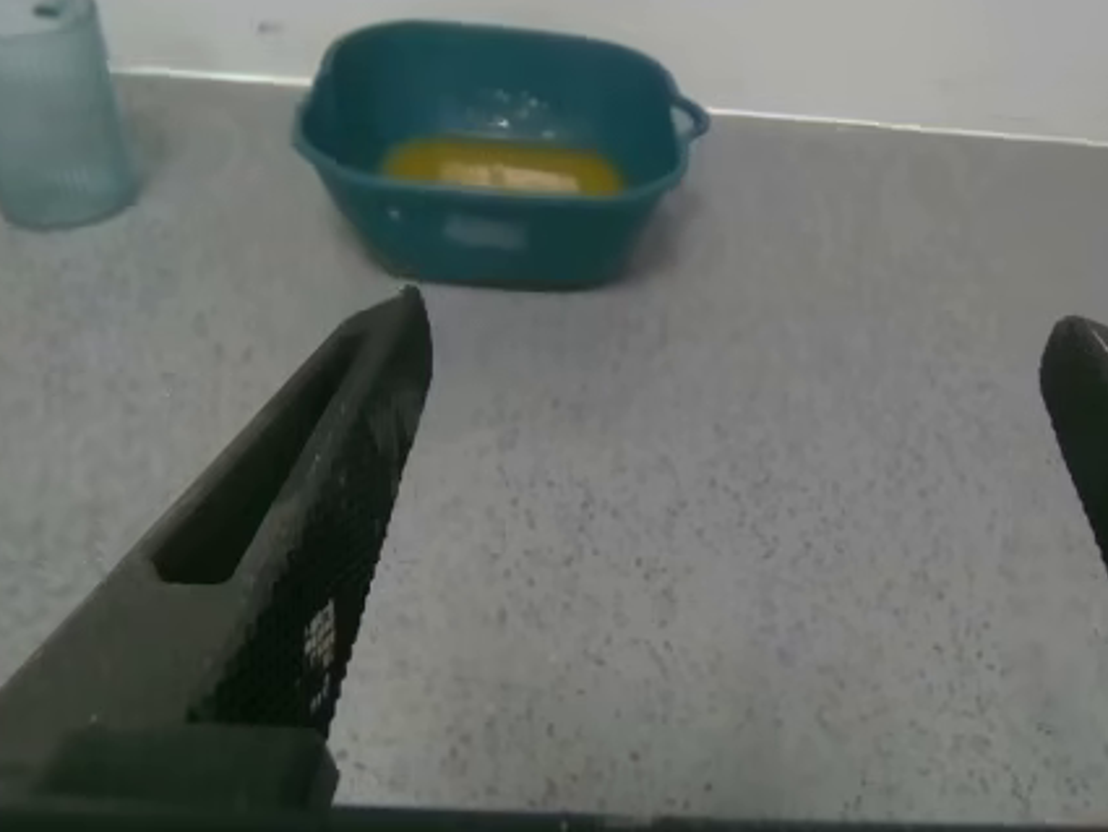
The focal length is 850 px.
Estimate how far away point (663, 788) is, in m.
0.286
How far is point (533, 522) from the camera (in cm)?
36.3
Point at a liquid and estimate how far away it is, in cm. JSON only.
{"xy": [533, 168], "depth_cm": 57.5}
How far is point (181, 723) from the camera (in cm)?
6.3
